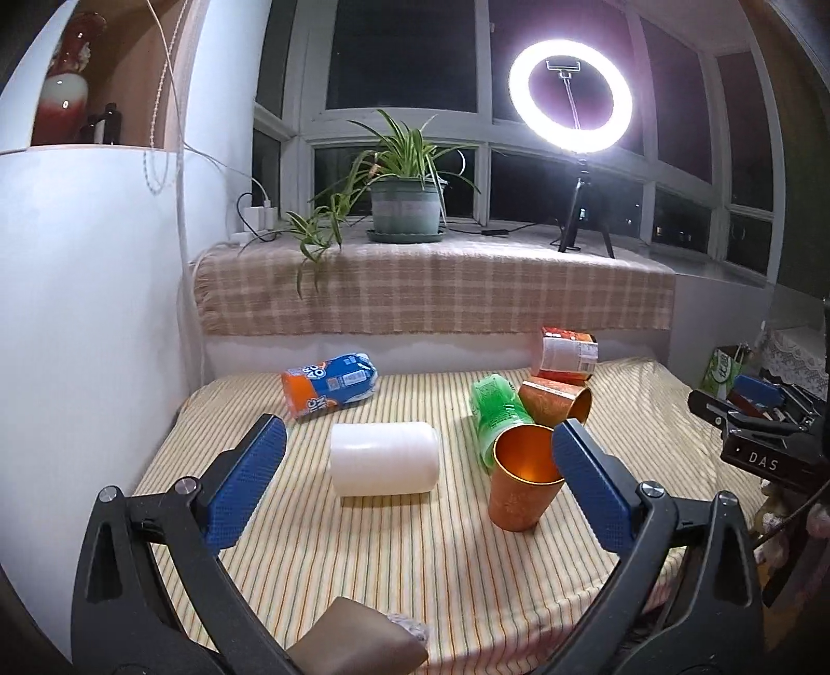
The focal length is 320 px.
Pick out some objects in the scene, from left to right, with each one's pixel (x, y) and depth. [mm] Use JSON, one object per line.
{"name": "blue and orange package", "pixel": [343, 380], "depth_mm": 397}
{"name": "white plastic roll", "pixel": [390, 458], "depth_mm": 257}
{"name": "potted spider plant", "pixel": [404, 183], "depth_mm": 498}
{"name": "plaid cloth", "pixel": [461, 283], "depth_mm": 479}
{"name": "green plastic bottle", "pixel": [496, 407], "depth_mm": 330}
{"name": "brown object", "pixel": [525, 478], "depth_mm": 268}
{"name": "orange metallic cup", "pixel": [549, 403], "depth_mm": 346}
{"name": "red and white box", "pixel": [568, 356], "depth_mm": 443}
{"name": "ring light", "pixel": [582, 141], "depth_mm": 478}

